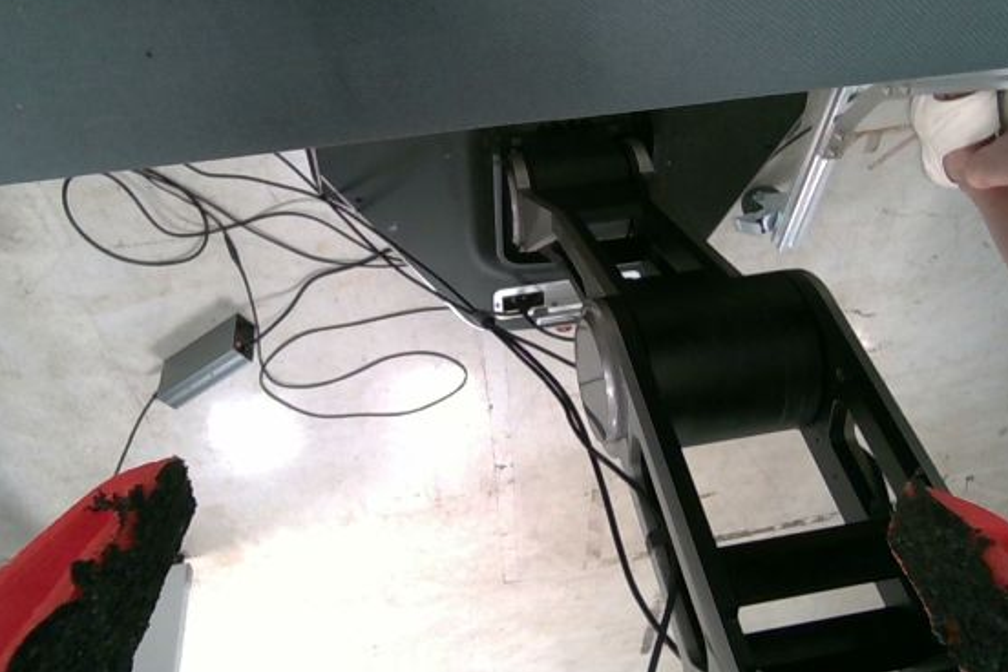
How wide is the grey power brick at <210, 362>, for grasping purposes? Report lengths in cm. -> Around 7.6 centimetres
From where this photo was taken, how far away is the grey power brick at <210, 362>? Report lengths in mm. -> Around 1076 millimetres
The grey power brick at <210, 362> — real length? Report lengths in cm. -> Around 18.6 centimetres
